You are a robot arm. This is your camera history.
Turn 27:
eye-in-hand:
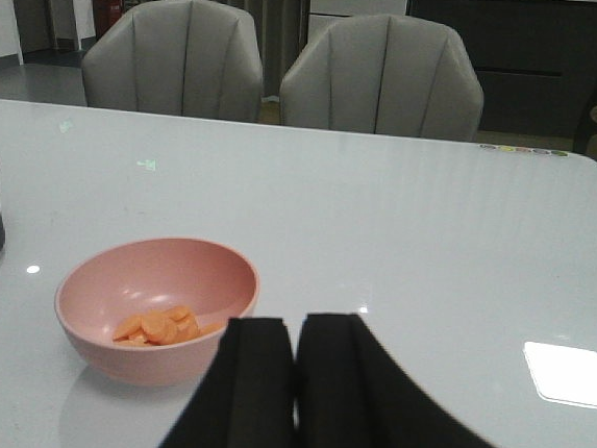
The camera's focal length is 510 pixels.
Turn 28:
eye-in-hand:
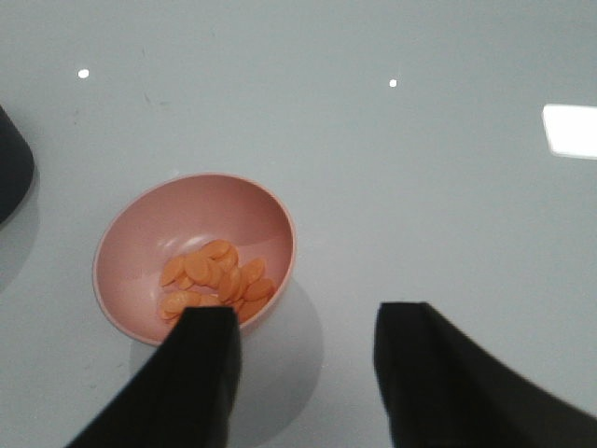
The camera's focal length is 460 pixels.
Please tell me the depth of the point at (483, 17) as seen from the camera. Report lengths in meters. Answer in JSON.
{"answer_m": 0.56}
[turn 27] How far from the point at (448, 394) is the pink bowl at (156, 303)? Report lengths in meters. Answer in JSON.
{"answer_m": 0.23}
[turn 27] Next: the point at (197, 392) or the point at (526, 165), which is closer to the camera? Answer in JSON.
{"answer": "point at (197, 392)"}
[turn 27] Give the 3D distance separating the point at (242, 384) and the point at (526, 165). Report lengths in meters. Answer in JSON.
{"answer_m": 0.79}
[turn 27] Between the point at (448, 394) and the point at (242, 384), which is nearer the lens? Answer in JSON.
{"answer": "point at (242, 384)"}
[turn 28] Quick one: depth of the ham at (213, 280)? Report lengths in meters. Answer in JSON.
{"answer_m": 0.34}
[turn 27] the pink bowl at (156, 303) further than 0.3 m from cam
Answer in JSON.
{"answer": true}
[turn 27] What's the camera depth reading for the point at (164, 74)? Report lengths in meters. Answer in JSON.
{"answer_m": 1.37}
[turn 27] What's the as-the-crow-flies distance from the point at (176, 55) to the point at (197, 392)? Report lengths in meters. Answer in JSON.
{"answer_m": 1.40}
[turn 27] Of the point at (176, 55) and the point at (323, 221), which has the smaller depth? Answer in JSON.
{"answer": "point at (323, 221)"}
